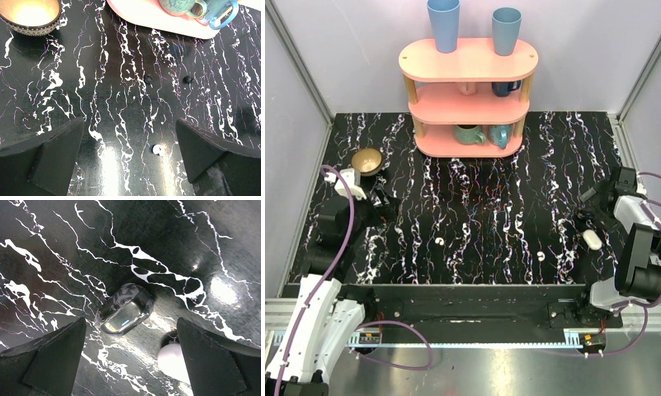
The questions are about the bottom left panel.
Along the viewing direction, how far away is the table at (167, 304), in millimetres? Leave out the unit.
164
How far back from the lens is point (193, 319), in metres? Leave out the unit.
0.163
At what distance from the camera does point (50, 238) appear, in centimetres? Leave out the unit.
16.8
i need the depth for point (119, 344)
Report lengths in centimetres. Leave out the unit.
20.1
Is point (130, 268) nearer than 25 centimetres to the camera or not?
Yes
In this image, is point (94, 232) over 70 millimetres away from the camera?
Yes
